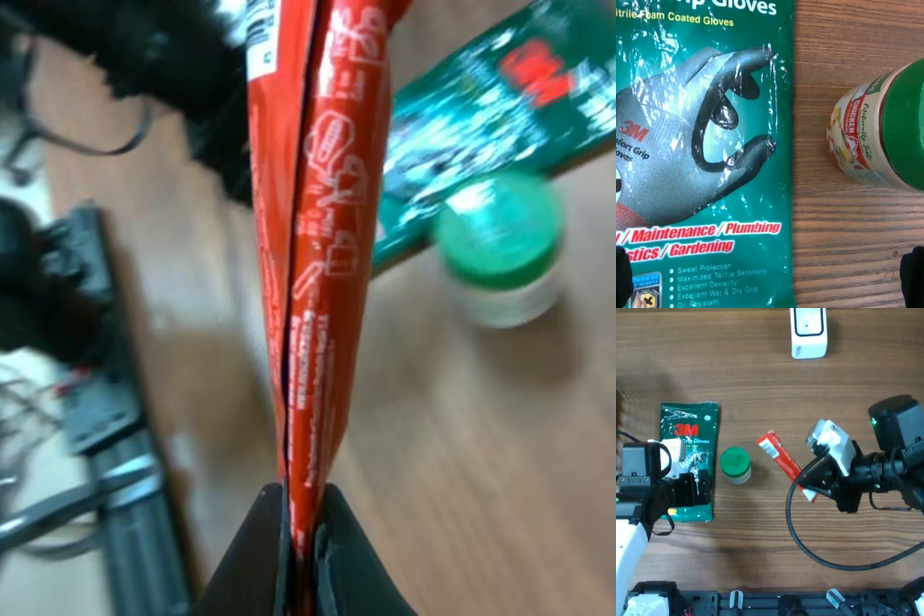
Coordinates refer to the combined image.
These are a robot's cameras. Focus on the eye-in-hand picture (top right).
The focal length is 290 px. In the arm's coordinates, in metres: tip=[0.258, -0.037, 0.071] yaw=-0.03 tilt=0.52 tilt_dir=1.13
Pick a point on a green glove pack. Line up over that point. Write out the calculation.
Green glove pack: pixel (663, 131)
Where the gripper would land: (740, 220)
Offset right in the picture ≈ -0.042 m
Offset up in the picture ≈ 0.049 m
Picture right, in the arm's axes = (cos(yaw), sin(yaw)) = (cos(-0.03), sin(-0.03)) = (1.000, -0.030)
Picture up, in the arm's axes = (-sin(yaw), cos(yaw)) = (0.030, 1.000)
Move = offset right × picture right + offset up × picture up = -0.042 × (1.000, -0.030) + 0.049 × (0.030, 1.000) = (-0.041, 0.050) m
New position = tip + move = (0.258, -0.037) + (-0.041, 0.050) = (0.217, 0.013) m
Distance to move = √((-0.041)² + 0.050²) = 0.065 m
Lined up before the move (within 0.02 m)? 0.065 ≥ 0.02, so no
